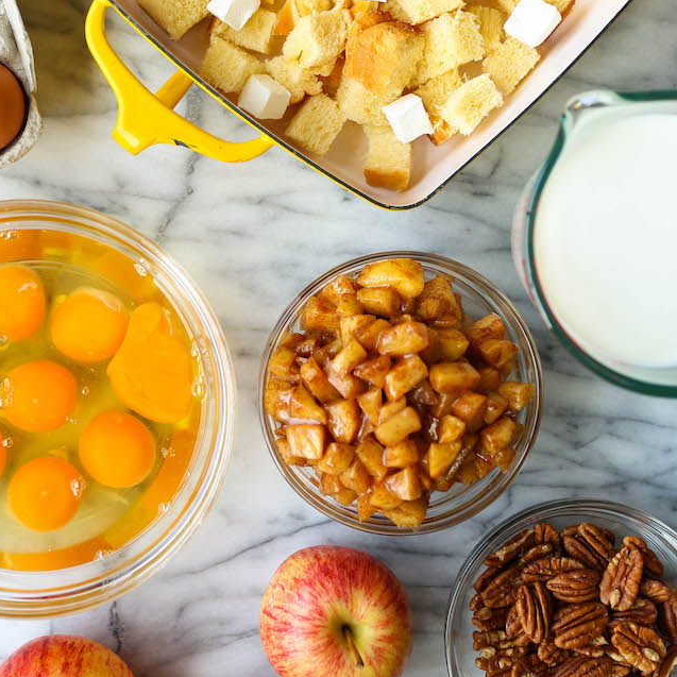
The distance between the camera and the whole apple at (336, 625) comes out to 57.5 centimeters.
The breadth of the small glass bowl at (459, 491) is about 12.5 centimeters.
